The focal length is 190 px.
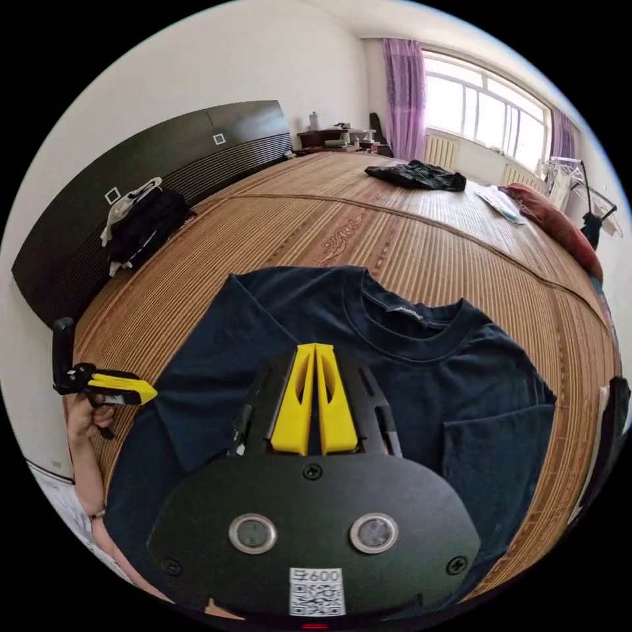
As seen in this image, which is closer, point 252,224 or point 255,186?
point 252,224

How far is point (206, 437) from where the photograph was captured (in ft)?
0.65

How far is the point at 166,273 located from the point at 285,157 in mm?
1630

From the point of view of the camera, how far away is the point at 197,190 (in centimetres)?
88.2

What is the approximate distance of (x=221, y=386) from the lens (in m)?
0.23

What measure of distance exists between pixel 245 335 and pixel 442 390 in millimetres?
290

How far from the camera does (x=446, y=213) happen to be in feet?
1.36

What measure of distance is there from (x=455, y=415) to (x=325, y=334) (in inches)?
8.21

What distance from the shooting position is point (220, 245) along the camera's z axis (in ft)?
1.43

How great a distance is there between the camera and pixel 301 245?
1.243ft

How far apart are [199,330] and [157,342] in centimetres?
12.6

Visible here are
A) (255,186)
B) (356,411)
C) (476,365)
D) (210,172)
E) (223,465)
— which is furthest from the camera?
(210,172)

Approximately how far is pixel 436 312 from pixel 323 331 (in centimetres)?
17.9

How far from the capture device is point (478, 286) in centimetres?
26.6

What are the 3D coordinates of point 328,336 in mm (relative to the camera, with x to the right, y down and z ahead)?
(21, 18, 257)

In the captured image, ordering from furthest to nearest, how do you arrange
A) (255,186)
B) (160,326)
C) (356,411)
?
(255,186) → (160,326) → (356,411)

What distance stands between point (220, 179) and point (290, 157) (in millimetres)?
718

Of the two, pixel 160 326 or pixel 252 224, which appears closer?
pixel 160 326

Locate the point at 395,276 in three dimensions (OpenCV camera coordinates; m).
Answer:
(0.146, -0.083, 0.302)

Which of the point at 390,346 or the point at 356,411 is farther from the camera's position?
the point at 390,346

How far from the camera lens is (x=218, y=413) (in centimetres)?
21.6

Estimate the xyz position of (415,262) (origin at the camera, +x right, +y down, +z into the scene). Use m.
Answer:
(0.196, -0.117, 0.314)

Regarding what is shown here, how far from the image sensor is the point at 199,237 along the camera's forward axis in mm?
493
